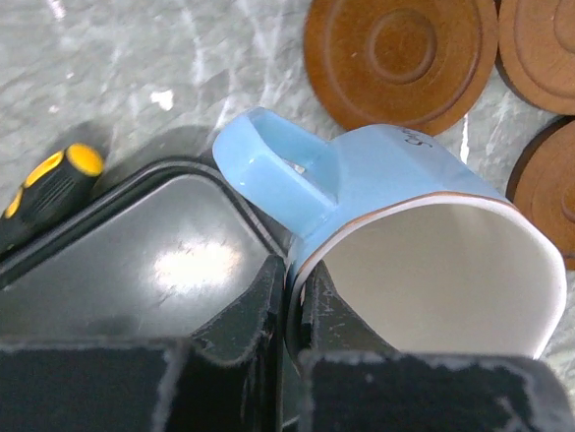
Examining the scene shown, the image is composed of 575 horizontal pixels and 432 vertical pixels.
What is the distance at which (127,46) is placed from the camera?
24.2 centimetres

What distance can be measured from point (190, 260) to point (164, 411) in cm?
26.2

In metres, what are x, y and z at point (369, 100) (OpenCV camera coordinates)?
(0.047, -0.066, 0.242)

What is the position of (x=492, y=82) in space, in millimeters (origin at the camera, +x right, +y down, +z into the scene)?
(125, -81, 247)

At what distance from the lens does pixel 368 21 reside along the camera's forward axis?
8.96 inches

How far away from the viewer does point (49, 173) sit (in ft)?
0.782

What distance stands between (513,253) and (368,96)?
134 mm

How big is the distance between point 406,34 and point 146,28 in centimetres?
14.4

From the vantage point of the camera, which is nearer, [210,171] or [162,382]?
[162,382]

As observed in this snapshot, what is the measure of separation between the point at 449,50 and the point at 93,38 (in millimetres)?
198

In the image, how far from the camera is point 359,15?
0.226 metres

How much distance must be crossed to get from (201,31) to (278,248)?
0.136 m

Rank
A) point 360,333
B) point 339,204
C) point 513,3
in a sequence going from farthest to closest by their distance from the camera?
point 513,3 → point 339,204 → point 360,333

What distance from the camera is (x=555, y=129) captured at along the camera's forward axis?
0.249 meters

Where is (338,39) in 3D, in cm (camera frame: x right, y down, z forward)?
(2.8, -9.7, 23.0)

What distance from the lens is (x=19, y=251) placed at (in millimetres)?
265

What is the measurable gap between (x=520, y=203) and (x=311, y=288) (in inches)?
8.47

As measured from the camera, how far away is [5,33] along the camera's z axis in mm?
240

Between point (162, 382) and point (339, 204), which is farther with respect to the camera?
point (339, 204)

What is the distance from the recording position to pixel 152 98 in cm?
25.2

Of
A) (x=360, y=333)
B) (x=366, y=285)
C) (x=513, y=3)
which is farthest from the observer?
(x=513, y=3)

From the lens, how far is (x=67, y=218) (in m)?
0.254
